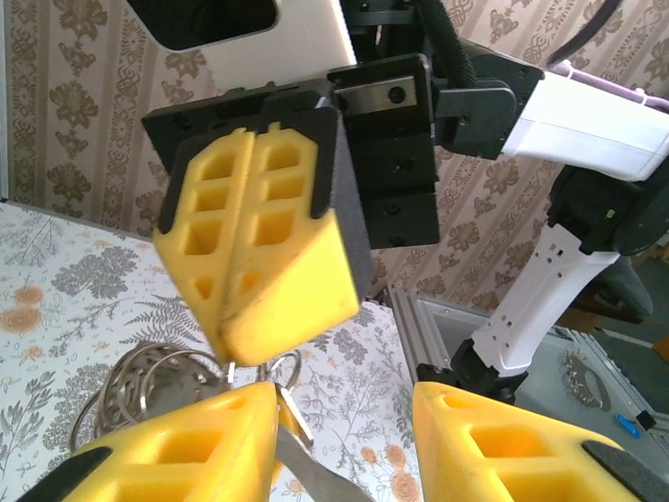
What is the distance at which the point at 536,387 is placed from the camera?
0.752m

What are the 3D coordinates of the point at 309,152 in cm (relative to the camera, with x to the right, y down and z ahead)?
(-0.8, -2.7, 10.9)

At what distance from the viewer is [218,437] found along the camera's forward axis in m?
0.069

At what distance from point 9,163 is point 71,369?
0.424 m

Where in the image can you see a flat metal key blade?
(301, 464)

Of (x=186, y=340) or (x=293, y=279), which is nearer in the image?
(x=293, y=279)

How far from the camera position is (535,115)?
262 mm

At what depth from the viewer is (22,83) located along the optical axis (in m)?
0.596

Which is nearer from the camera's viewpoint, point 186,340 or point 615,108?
point 615,108

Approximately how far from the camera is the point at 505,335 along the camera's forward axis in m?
0.489

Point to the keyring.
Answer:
(147, 378)

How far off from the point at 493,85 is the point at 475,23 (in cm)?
46.7

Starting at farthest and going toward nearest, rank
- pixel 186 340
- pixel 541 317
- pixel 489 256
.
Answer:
pixel 489 256 > pixel 186 340 > pixel 541 317

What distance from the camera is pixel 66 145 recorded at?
651 mm

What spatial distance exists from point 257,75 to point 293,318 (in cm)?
9.1

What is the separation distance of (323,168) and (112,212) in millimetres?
734

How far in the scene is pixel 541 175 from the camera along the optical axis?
0.743 meters

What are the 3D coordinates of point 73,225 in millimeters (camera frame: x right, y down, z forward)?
(-415, -41, 634)

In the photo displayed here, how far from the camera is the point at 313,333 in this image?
0.339 ft
